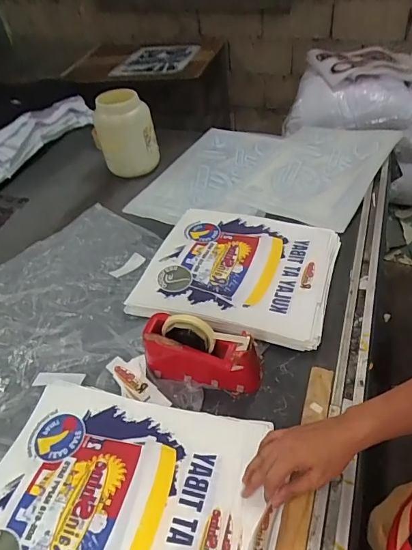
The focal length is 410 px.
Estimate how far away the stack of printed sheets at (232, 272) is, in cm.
90.2
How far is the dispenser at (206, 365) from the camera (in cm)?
71.3
